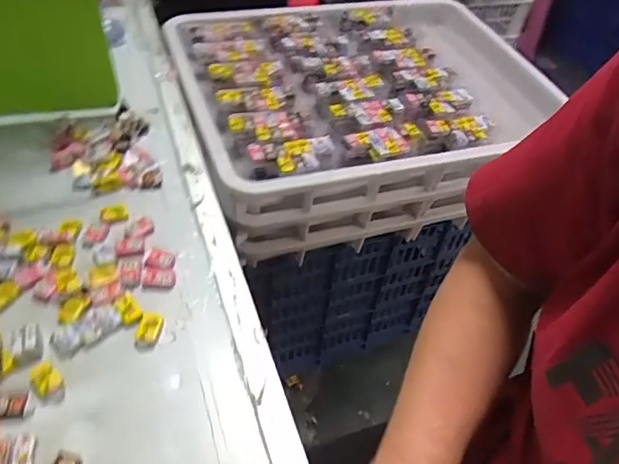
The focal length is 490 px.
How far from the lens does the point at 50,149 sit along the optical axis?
0.592 metres

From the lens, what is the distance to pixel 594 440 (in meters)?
0.236

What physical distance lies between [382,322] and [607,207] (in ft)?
3.085

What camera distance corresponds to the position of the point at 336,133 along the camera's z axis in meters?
0.729

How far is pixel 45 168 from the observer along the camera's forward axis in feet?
1.859

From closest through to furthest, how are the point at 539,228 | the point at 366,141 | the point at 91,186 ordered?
the point at 539,228 → the point at 91,186 → the point at 366,141

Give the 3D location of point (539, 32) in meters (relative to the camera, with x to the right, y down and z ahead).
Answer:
(1.112, -0.963, 2.375)

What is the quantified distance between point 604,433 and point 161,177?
45.7cm

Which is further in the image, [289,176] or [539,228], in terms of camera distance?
[289,176]

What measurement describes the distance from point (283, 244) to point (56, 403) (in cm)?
41.1

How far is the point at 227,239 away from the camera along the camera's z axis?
482 mm

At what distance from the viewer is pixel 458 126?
0.780m

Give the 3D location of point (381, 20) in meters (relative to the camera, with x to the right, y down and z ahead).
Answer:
(0.150, -0.441, 1.032)

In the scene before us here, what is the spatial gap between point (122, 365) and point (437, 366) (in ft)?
0.803

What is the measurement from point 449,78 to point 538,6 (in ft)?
5.515

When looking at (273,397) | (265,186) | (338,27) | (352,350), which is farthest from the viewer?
(352,350)

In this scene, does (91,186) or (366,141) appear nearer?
(91,186)

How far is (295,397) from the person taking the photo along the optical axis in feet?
3.641

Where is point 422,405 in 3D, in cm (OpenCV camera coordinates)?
(7.5, 11.5, 32.5)

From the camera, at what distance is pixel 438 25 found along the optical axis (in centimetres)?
118.8

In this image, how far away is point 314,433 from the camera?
1050 mm

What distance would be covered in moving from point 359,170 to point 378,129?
0.109m

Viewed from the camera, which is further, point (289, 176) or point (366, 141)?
point (366, 141)
